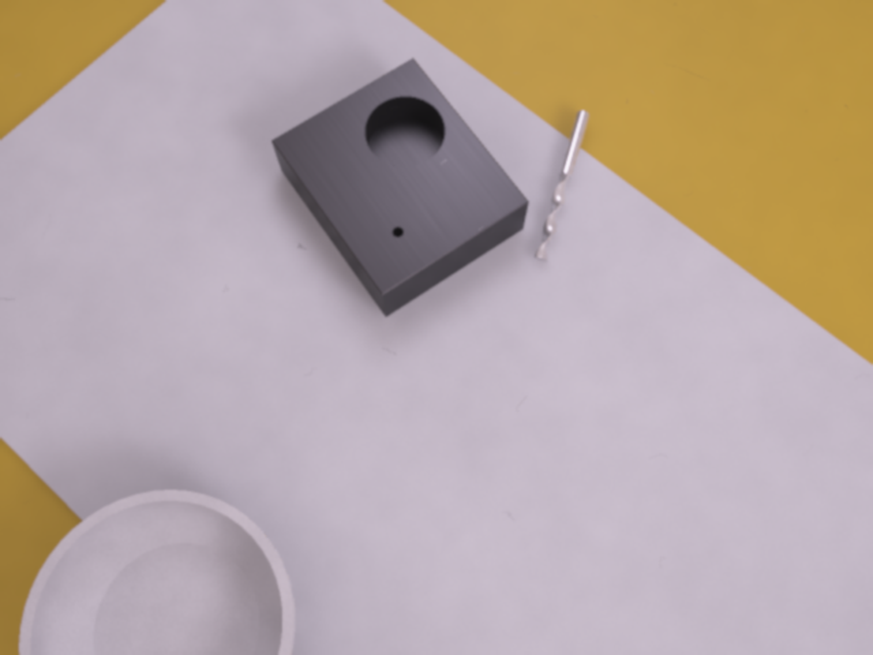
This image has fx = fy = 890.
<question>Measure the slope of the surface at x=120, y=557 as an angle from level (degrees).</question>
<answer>40</answer>
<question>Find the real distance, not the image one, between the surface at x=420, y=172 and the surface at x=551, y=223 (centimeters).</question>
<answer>6</answer>
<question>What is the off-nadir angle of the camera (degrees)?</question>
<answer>19</answer>
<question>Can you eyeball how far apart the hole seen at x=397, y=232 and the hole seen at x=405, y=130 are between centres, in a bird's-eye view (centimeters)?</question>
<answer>4</answer>
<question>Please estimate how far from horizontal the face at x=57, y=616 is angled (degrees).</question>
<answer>62</answer>
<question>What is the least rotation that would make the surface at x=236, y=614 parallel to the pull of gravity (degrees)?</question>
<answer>90</answer>
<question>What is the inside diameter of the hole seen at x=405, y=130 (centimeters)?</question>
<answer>3</answer>
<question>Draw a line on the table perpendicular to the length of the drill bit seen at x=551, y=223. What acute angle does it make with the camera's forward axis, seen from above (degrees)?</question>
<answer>73</answer>
